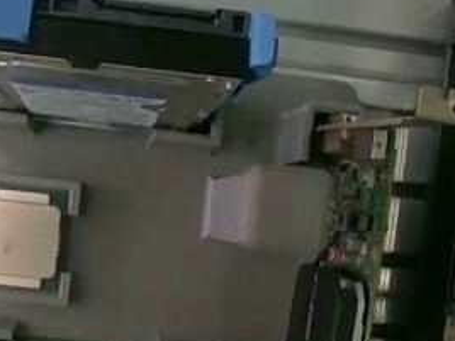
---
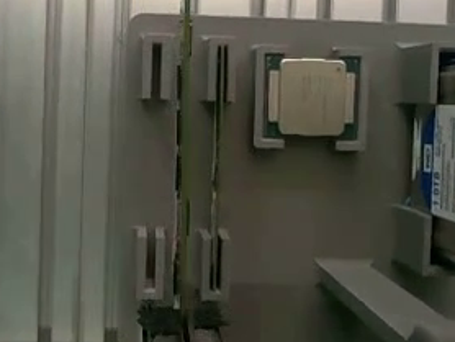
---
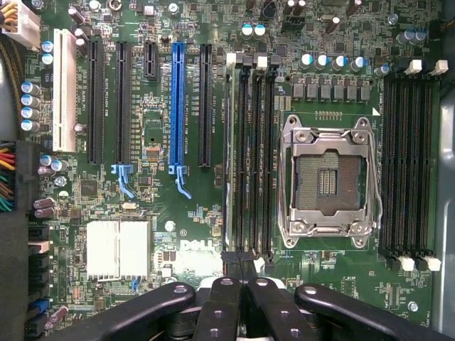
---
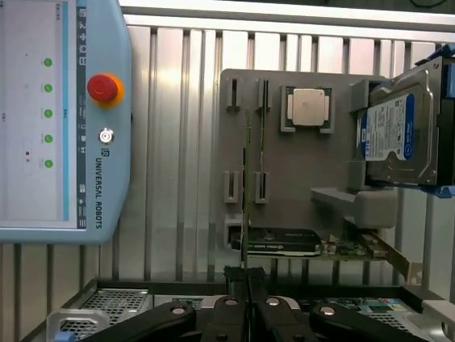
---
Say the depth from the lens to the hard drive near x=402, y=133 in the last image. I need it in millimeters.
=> 290mm
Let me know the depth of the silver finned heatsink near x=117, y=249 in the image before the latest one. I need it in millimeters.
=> 205mm
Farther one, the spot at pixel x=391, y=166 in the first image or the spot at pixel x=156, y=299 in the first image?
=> the spot at pixel x=156, y=299 in the first image
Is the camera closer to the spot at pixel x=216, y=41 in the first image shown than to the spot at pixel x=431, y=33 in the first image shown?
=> yes
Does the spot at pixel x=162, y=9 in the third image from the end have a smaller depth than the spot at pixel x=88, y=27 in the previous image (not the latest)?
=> no
